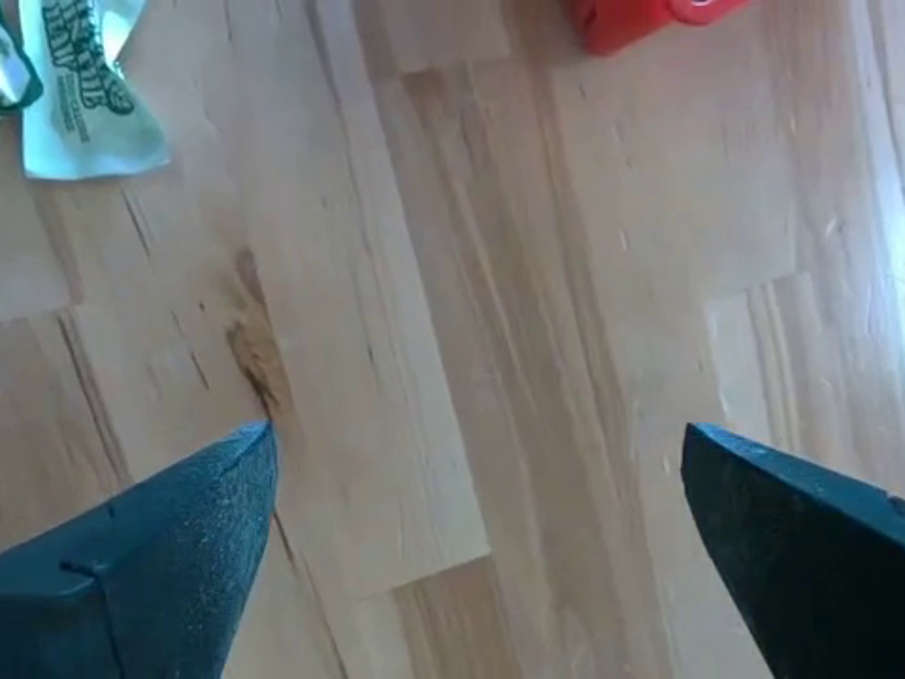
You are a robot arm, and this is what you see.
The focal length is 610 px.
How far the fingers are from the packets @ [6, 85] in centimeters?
about 14.7 centimetres
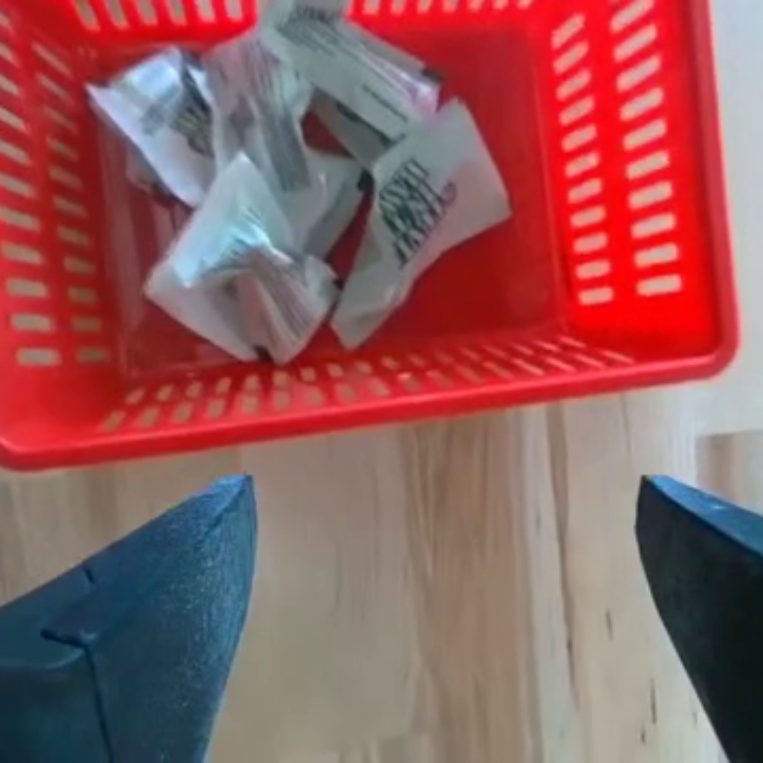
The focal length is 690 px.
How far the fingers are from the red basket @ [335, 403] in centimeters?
about 3.7 centimetres
